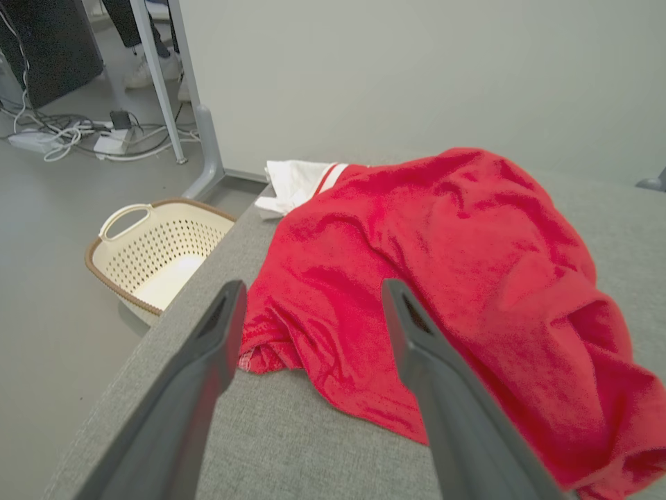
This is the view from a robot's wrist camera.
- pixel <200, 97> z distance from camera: 80.9 centimetres
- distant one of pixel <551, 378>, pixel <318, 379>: pixel <318, 379>
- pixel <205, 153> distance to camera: 89.2 centimetres
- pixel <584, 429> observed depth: 13.4 centimetres
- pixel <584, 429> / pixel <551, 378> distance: 2.2 centimetres
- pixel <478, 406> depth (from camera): 6.3 centimetres
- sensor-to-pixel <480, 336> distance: 16.4 centimetres
